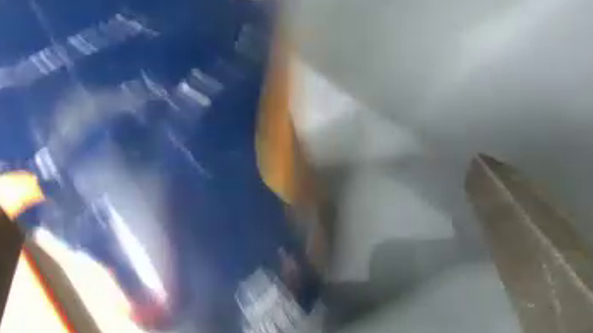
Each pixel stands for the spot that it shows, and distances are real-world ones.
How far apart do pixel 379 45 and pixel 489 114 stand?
55 millimetres

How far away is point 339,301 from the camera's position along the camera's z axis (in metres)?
0.17

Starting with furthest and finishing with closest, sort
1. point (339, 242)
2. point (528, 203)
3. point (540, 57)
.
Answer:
1. point (540, 57)
2. point (339, 242)
3. point (528, 203)

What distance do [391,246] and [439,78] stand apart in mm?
78

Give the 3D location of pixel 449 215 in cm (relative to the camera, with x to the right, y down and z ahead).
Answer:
(4.9, 1.6, 18.9)

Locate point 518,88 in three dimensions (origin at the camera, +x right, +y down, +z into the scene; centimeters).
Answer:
(8.0, -2.8, 22.0)

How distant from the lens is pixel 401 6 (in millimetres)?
258

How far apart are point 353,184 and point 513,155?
5.4 cm

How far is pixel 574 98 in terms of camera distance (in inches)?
8.45

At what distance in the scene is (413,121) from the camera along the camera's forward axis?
0.707 feet

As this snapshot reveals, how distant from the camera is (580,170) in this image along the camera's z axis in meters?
0.20

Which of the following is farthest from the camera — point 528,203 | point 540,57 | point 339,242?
point 540,57

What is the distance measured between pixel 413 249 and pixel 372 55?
0.301ft

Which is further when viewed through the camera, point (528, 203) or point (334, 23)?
point (334, 23)

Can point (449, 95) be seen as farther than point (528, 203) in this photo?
Yes

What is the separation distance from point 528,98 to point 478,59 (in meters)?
0.03

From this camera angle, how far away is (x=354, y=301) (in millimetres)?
173

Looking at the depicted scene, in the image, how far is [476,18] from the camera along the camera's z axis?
9.69 inches

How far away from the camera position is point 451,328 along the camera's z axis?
0.17 metres

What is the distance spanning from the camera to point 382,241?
18.6cm

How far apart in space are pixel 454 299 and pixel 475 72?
0.10m

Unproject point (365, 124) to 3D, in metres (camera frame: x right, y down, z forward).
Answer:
(0.025, -0.015, 0.217)
